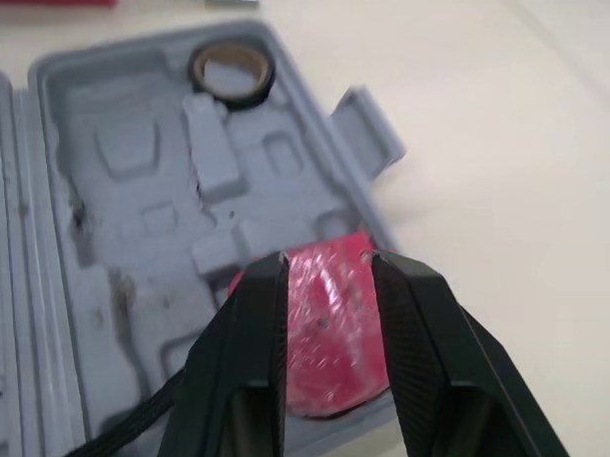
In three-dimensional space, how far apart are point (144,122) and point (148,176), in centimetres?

3.0 centimetres

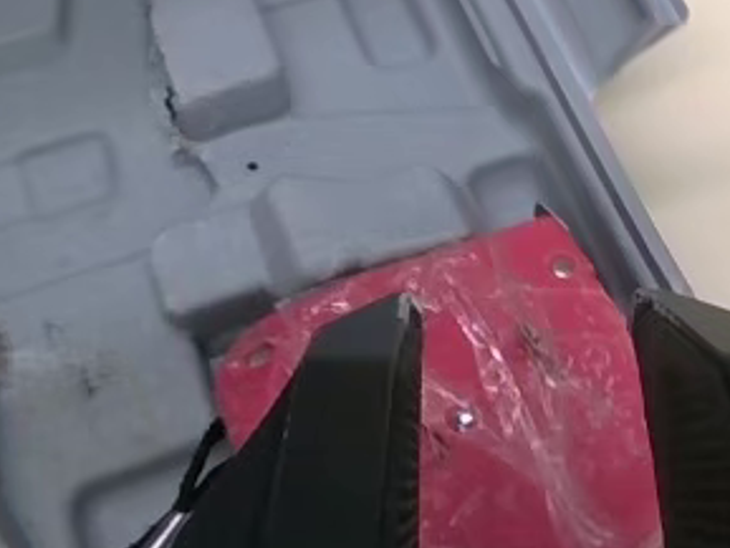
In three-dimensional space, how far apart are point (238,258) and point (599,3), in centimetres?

7.1 centimetres

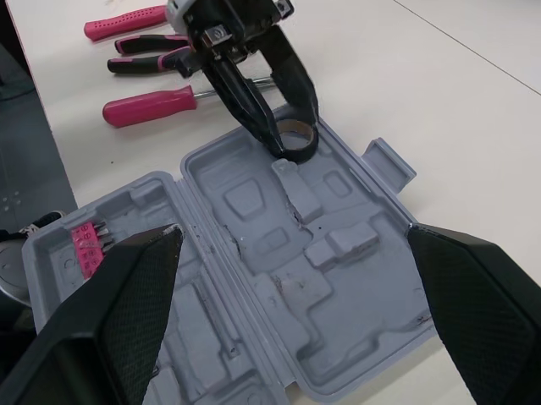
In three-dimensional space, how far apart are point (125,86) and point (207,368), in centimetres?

28.3 centimetres

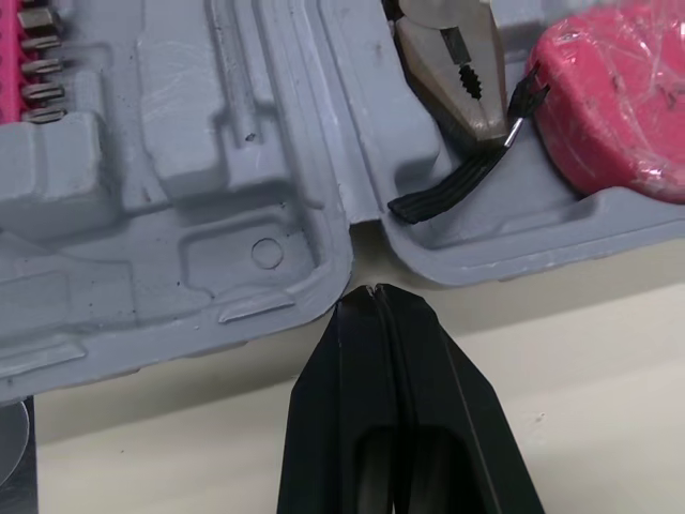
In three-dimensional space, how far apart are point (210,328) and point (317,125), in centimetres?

5.1 centimetres

